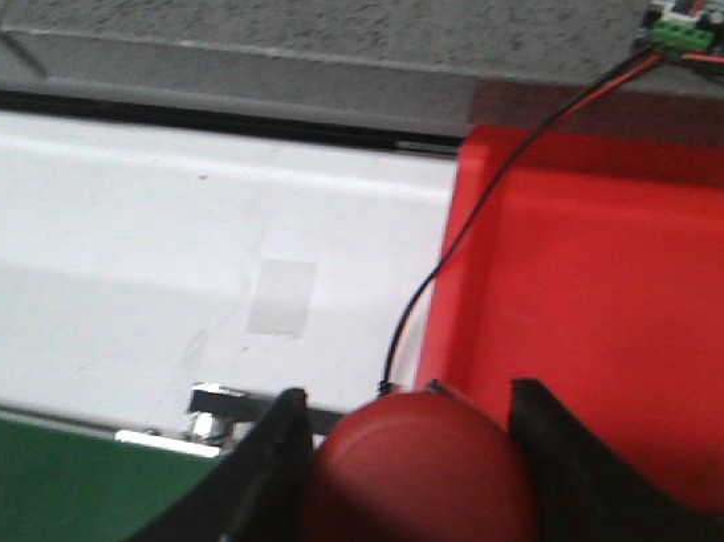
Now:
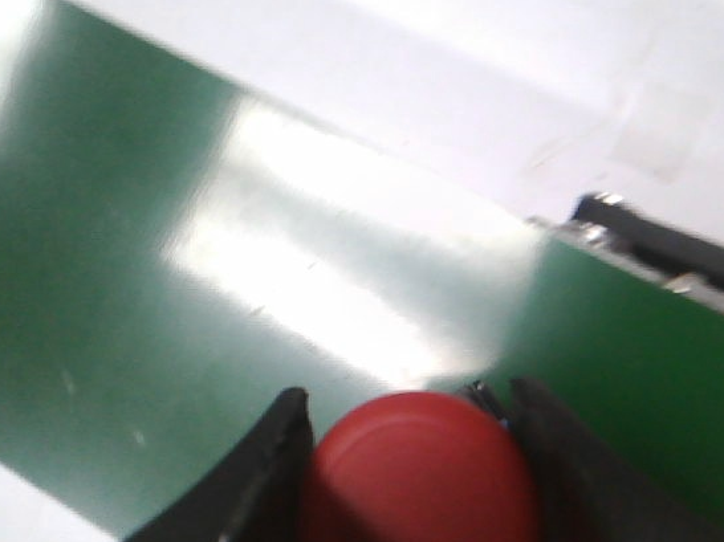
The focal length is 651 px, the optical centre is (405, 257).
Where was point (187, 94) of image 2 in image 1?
out of view
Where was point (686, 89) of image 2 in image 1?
[295, 260]
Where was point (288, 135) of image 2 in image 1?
out of view
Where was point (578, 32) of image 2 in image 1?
[206, 237]
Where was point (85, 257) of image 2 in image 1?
out of view
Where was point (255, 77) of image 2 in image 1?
out of view
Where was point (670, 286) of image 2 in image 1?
hidden
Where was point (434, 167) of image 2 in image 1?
[108, 382]
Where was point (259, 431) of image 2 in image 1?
on the gripper
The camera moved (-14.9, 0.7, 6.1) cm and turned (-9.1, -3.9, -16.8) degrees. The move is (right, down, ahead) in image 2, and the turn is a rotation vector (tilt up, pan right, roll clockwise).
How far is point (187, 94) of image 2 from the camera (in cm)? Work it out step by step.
Match in image 1: out of view, so can't triangulate
Depth ≈ 23.6 cm
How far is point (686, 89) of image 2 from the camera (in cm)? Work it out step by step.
Match in image 1: (295, 260)
Lens distortion: small
Without the rotation = (295, 260) rotated by (9.1, 3.9, 16.8) degrees = (357, 132)
Shift in x = 357 − 686 = -329 px
Pixels from centre = 357 − 405 = -48 px
Depth = (focal length × move right − pixels from centre × move ahead) / shift = (651 × (-14.9) − (-48) × 6.1) / (-329) = (-9699.9 − (-292.8)) / (-329) = -9407.1 / (-329) = 28.6 cm
